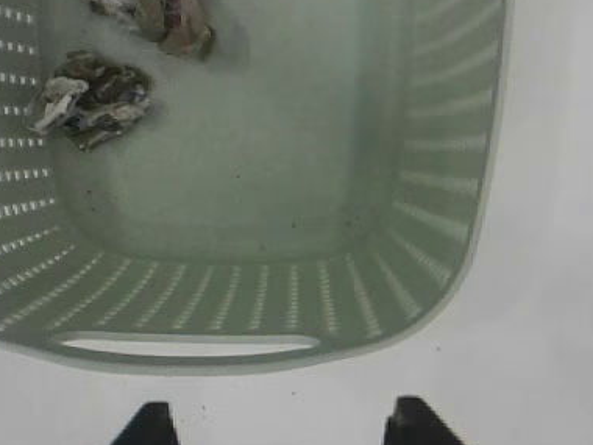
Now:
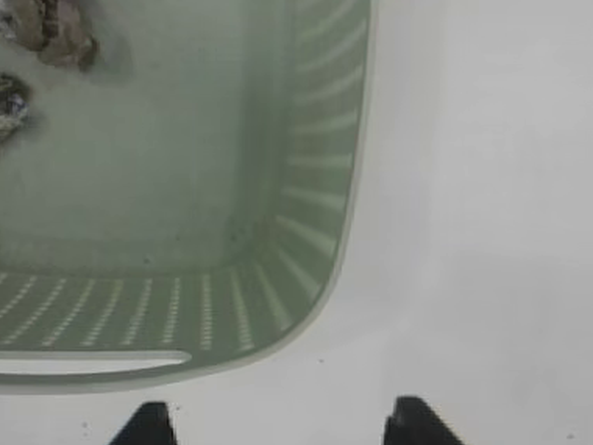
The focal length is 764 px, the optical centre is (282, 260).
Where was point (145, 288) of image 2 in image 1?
[263, 274]
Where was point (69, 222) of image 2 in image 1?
[187, 209]
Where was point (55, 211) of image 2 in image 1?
[174, 199]
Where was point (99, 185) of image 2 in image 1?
[216, 172]
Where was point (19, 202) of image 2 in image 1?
[140, 190]
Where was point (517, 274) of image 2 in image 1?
out of view
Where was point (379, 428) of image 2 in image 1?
[499, 419]
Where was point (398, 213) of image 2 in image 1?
[520, 197]
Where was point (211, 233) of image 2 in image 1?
[326, 219]
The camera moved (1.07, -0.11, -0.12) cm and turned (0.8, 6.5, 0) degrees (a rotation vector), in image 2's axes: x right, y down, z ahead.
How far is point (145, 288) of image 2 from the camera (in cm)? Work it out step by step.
Match in image 1: (263, 274)
Lens distortion: small
With the camera's turn undone = (263, 274) rotated by (-0.8, -6.5, 0) degrees = (176, 285)
Disparity in x = 176 − 145 = 31 px
Pixels from centre = 176 − 282 = -106 px
Depth = (focal length × move right − pixels from centre × move ahead) / disparity = (764 × 1.07 − (-106) × (-0.12)) / 31 = (817.48 − 12.72) / 31 = 804.76 / 31 = 26.0 cm
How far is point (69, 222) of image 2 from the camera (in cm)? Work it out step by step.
Match in image 1: (187, 209)
Lens distortion: small
With the camera's turn undone = (187, 209) rotated by (-0.8, -6.5, 0) degrees = (97, 219)
Disparity in x = 97 − 69 = 28 px
Pixels from centre = 97 − 282 = -185 px
Depth = (focal length × move right − pixels from centre × move ahead) / disparity = (764 × 1.07 − (-185) × (-0.12)) / 28 = (817.48 − 22.2) / 28 = 795.28 / 28 = 28.4 cm
